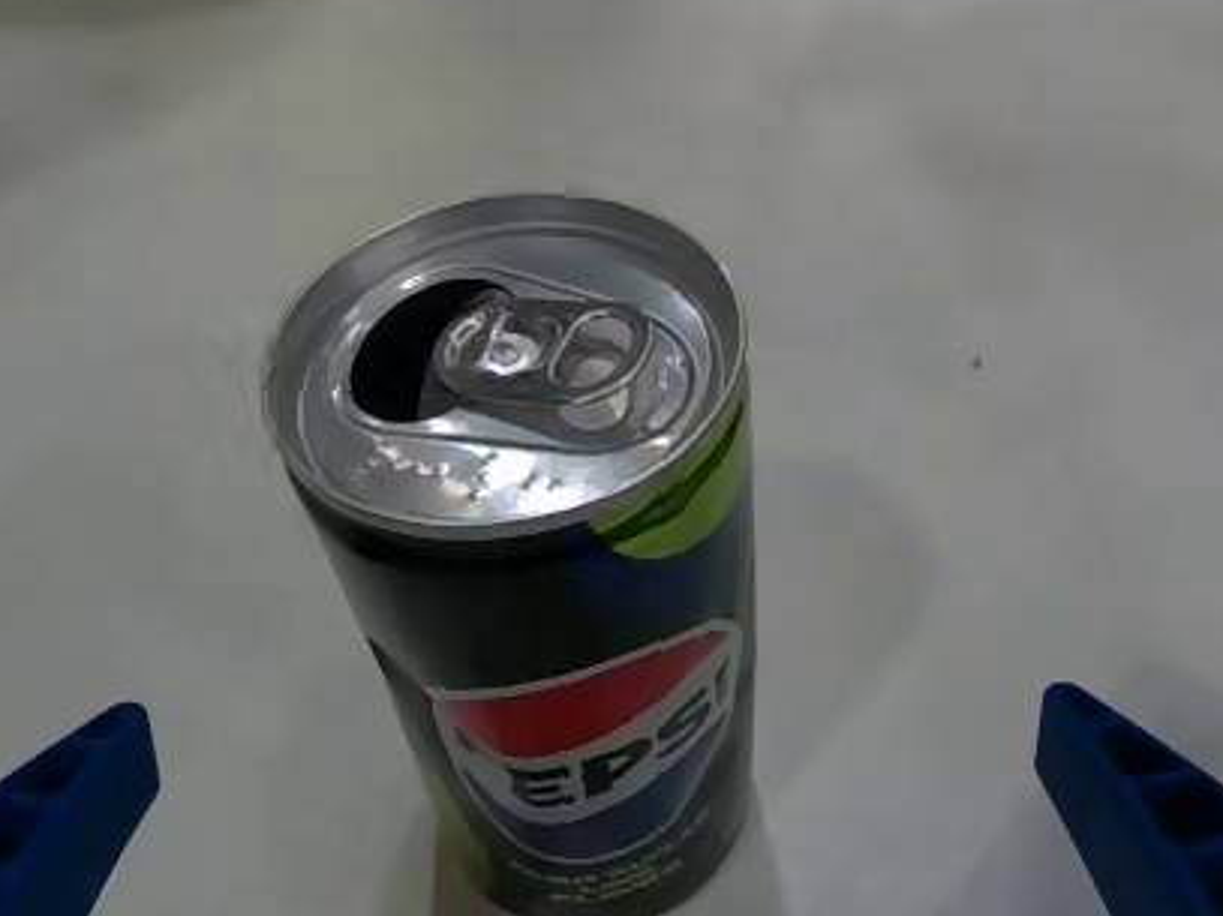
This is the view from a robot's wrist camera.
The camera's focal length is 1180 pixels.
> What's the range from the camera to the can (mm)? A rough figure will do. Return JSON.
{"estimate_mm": 113}
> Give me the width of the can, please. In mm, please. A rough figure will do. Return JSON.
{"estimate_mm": 47}
